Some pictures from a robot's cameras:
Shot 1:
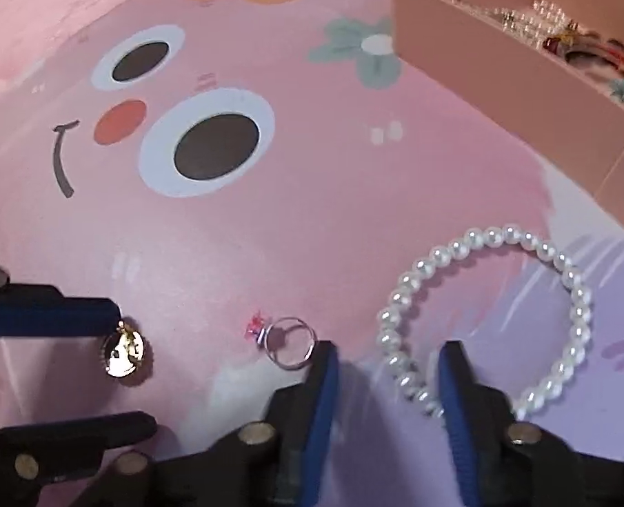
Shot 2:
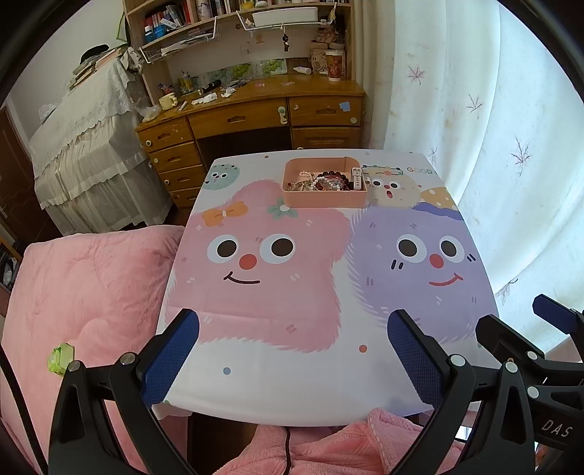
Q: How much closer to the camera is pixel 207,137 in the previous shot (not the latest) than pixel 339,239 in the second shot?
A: 237 millimetres.
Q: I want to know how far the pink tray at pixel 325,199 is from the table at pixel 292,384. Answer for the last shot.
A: 355 millimetres.
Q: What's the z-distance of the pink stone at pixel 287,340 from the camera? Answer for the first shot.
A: 141 millimetres.
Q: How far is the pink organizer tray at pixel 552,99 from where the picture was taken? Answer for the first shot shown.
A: 136 millimetres.
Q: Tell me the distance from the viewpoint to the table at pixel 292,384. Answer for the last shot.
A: 291 millimetres.
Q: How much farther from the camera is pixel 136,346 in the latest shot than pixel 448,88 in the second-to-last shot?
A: 294 millimetres.
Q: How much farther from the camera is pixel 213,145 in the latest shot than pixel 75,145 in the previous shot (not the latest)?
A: 966 millimetres.
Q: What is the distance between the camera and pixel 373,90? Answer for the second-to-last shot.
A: 192 millimetres.
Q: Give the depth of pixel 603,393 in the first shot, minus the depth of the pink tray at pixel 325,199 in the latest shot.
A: -348 millimetres.
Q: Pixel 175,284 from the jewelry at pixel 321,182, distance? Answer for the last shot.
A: 385 millimetres.
